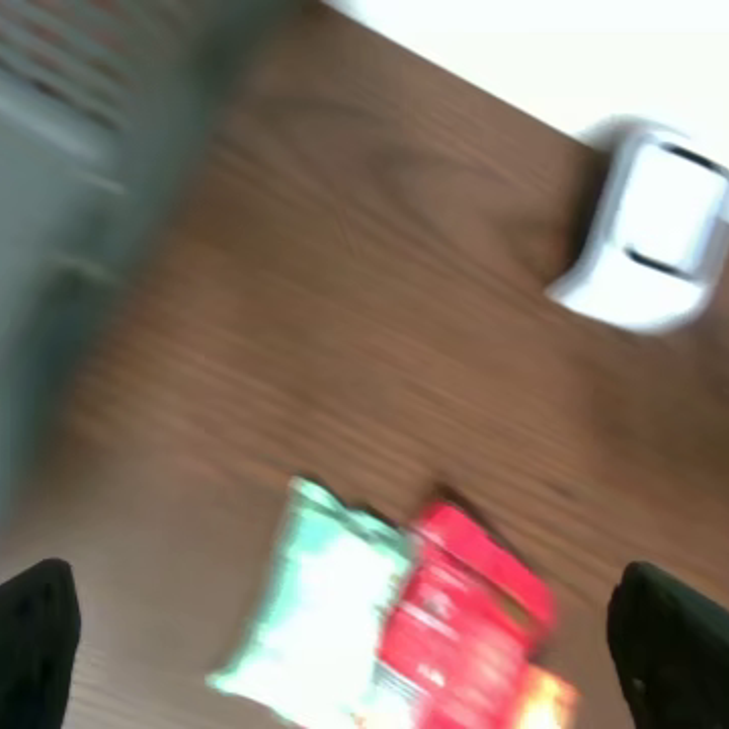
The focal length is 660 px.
> Which way, right or left, would I slide the gripper in a photo edit to move it toward the package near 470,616?
right
> If a vertical line is drawn on the image halfway between the package and the mint-green packet near 300,669, is the mint-green packet near 300,669 to its left or right?
left
